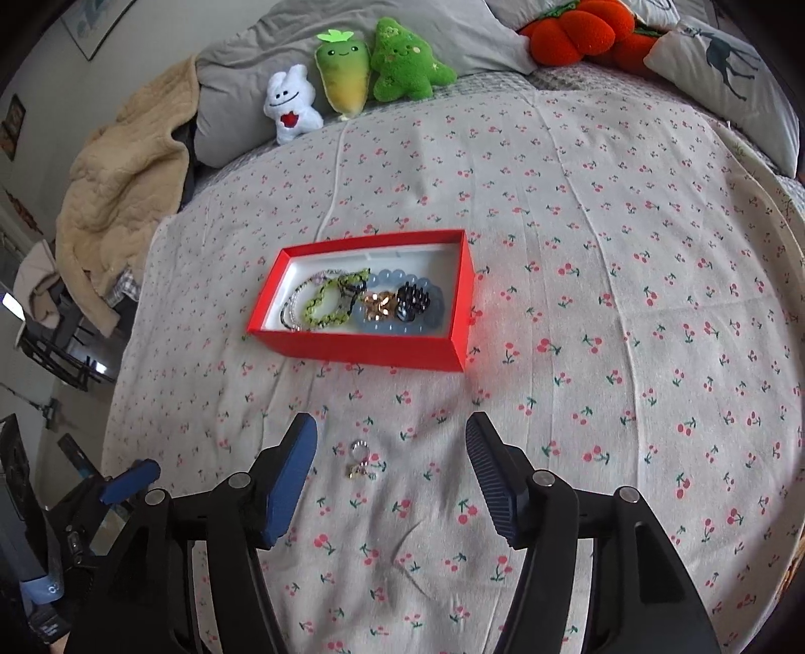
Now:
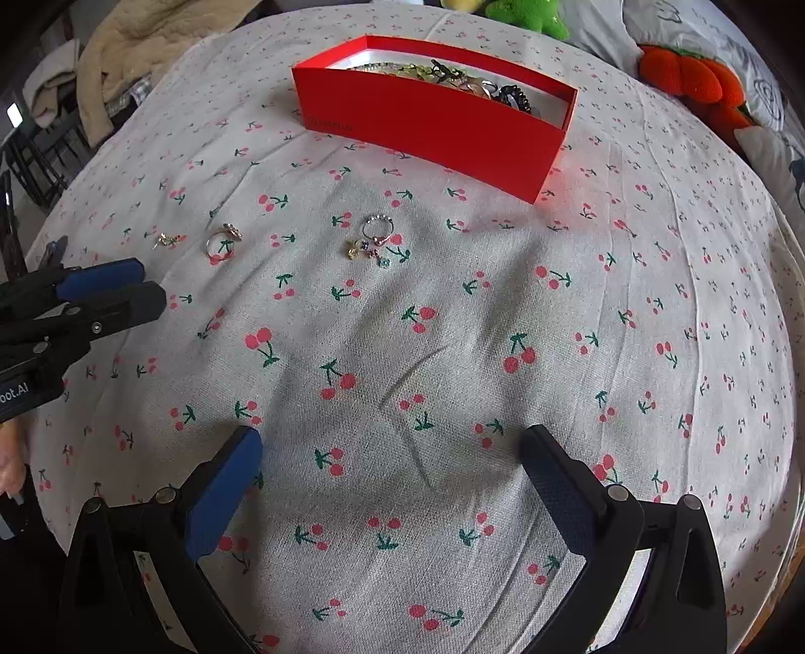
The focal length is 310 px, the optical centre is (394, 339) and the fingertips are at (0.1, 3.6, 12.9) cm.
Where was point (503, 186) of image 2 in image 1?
[436, 368]
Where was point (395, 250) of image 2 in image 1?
[376, 464]
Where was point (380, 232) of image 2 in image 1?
[363, 455]
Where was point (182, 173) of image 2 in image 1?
[218, 425]
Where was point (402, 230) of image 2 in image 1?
[376, 448]
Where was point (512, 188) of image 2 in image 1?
[443, 367]
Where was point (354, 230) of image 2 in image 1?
[348, 456]
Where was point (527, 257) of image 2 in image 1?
[458, 443]
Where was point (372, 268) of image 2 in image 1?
[367, 481]
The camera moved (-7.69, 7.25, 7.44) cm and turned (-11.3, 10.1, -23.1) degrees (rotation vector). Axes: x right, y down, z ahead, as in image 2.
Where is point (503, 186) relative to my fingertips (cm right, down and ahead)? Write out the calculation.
In image 1: (436, 368)
Lens distortion: too large to triangulate
Depth ≈ 16.2 cm
Right of the camera ≈ 6.6 cm
Down from the camera ≈ -9.2 cm
Offset = (right, down, depth) - fingertips = (6.6, -9.2, 16.2) - (0.1, 3.6, 12.9) = (6.5, -12.8, 3.3) cm
Is that point where the fingertips would close? no
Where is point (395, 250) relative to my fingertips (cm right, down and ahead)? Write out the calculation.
In image 1: (376, 464)
Lens distortion: too large to triangulate
Depth ≈ 14.3 cm
Right of the camera ≈ 0.1 cm
Down from the camera ≈ -4.3 cm
Offset = (right, down, depth) - fingertips = (0.1, -4.3, 14.3) - (0.1, 3.6, 12.9) = (0.0, -7.9, 1.4) cm
Is that point where the fingertips would close? no
